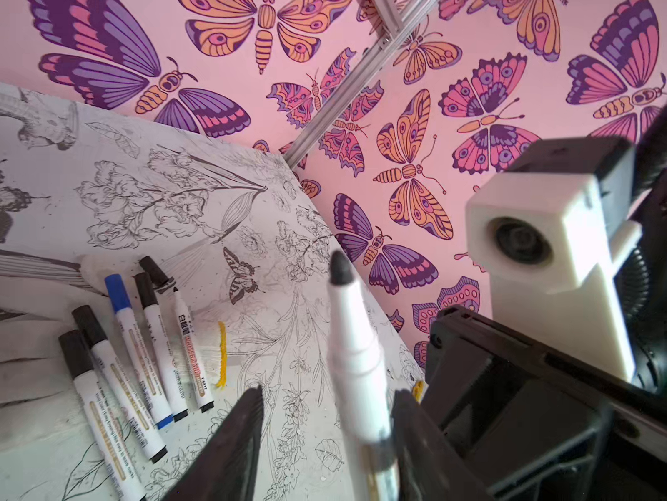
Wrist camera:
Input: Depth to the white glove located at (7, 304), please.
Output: 8 inches
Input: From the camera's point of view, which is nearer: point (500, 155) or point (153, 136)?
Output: point (153, 136)
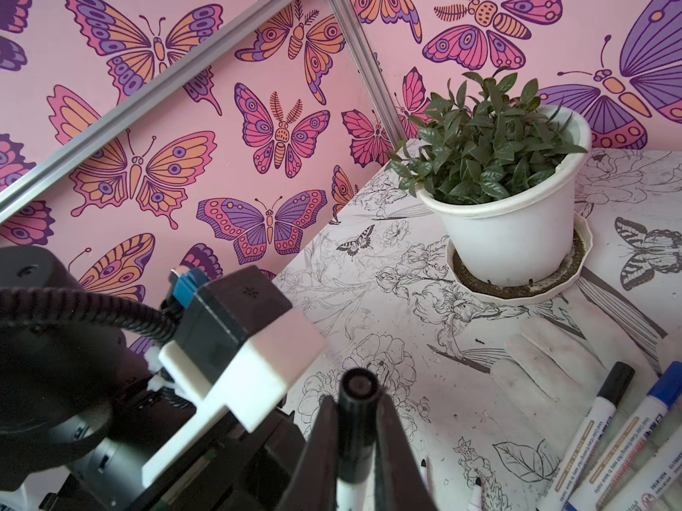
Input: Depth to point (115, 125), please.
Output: 19 inches
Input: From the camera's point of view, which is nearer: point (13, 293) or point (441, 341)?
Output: point (13, 293)
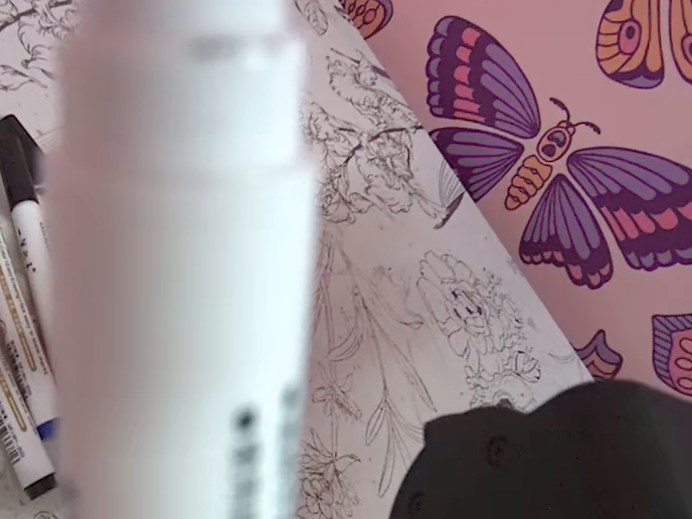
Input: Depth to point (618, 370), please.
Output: 29 inches
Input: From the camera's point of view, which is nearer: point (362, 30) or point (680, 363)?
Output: point (680, 363)
